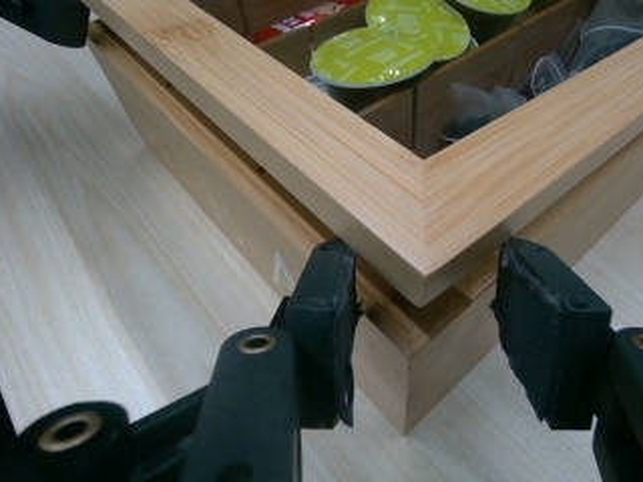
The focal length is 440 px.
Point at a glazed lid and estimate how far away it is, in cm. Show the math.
Pixel: (370, 57)
Opposite edges: (312, 57), (433, 57)
Apparent span = 433 - 312 = 121 px
Actual span: about 5.1 cm
Depth = focal length * actual span / apparent span = 440 * 5.1 / 121 = 18.5 cm
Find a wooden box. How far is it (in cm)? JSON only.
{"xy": [302, 171], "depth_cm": 9.3}
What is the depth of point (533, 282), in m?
0.077
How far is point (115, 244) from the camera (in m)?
0.220
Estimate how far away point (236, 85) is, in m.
0.116
